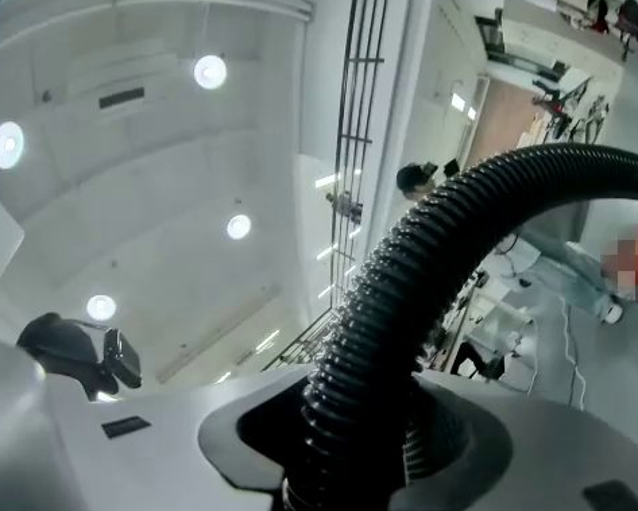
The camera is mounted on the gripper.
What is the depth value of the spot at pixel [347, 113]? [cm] Approximately 314 cm.
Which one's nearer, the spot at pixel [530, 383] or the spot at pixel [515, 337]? The spot at pixel [530, 383], by the look of it.
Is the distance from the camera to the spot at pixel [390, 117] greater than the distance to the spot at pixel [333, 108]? no
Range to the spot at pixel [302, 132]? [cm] Its depth is about 413 cm.
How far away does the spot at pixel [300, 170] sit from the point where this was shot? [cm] The spot at pixel [300, 170] sits about 473 cm away.
